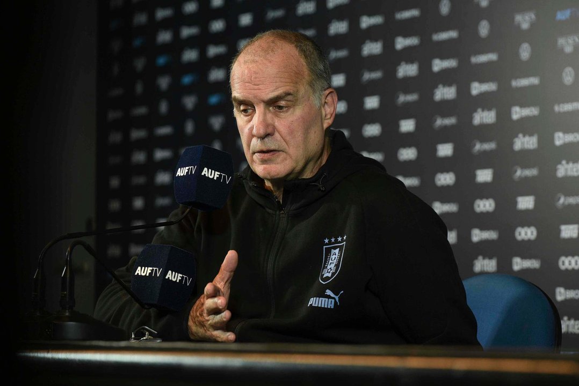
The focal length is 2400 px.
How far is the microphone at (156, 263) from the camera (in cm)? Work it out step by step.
Edge pixels: (30, 322), (233, 183)
Physical size across the line of sight: about 35.2 cm
Size in pixels = sqrt((233 - 30)^2 + (322 - 183)^2) = 246 px
Distance = focal length * physical size / size in pixels = 2400 * 35.2 / 246 = 343.4 cm
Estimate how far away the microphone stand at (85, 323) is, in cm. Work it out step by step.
Edge pixels: (80, 239), (80, 341)
Physical size across the line of sight: about 13.3 cm
Size in pixels = 341 - 239 = 102 px
Distance = focal length * physical size / size in pixels = 2400 * 13.3 / 102 = 312.9 cm
